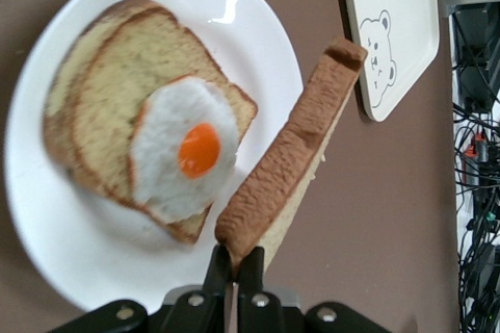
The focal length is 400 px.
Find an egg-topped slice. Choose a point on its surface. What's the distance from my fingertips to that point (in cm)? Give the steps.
Where the fingertips would meet: pixel (240, 271), depth ≈ 16.4 cm
Egg-topped slice: pixel (151, 134), depth ≈ 22.4 cm
Ahead = object depth − fingertip depth = 22.4 − 16.4 = 6.0 cm
Right of the fingertips ≈ -5.3 cm
Down from the fingertips ≈ -5.4 cm
Straight-line distance = √(ahead² + right² + down²) = √(6.0² + (-5.3)² + (-5.4)²) = 9.7 cm
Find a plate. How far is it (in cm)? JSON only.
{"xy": [68, 259], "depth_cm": 20.3}
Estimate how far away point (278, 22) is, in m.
0.305
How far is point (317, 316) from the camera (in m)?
0.108
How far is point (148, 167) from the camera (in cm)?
22.5
